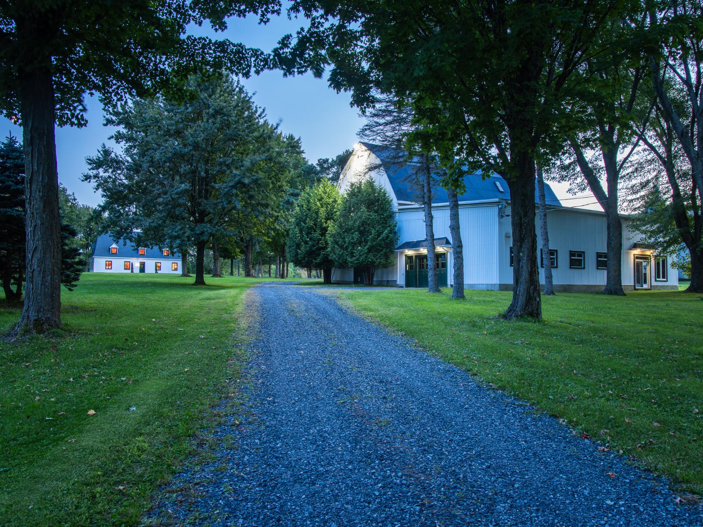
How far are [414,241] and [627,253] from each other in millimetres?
17074

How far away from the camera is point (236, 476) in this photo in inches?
136

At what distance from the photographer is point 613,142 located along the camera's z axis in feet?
71.5

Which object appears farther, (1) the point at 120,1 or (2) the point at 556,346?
(2) the point at 556,346

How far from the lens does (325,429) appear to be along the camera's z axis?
14.4 feet

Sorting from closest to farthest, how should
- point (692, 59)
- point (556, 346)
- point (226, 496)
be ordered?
point (226, 496)
point (556, 346)
point (692, 59)

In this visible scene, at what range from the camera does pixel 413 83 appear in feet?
27.1

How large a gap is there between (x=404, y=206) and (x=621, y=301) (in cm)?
1458

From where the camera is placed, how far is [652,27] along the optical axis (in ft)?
28.2

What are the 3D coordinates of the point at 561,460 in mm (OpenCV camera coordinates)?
(1890, 1773, 3767)

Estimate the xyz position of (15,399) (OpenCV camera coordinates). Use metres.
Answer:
(-4.07, 1.65, 5.12)

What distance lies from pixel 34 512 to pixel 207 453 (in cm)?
127

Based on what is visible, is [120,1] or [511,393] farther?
[120,1]

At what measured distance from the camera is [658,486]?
3.34m

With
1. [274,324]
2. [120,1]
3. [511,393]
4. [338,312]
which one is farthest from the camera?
[338,312]

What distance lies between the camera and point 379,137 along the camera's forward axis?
2016 centimetres

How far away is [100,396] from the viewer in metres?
5.34

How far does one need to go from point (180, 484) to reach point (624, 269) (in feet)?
118

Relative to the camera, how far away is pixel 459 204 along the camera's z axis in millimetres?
25237

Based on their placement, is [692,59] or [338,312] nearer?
[338,312]

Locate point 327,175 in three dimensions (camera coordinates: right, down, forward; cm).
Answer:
(-322, -1189, 5685)

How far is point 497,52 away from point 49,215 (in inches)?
400

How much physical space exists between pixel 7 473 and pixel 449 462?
3.66 meters
